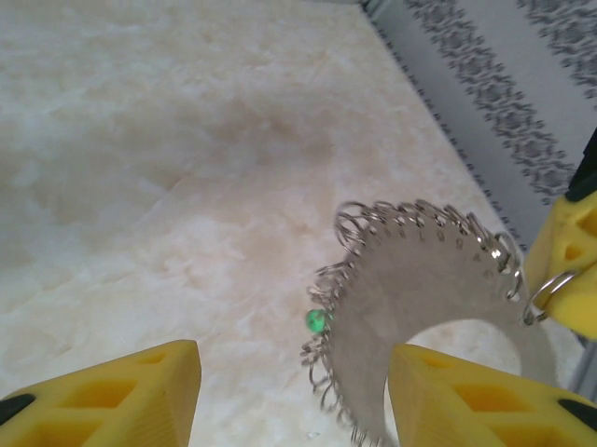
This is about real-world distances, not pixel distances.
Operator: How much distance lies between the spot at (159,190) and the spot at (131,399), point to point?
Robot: About 285 millimeters.
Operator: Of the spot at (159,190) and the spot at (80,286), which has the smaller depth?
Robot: Going with the spot at (80,286).
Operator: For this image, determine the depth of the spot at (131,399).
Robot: Looks like 63 millimeters.
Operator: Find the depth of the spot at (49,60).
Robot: Depth: 325 millimeters.
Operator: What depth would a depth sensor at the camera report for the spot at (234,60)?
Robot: It's about 447 millimeters away.
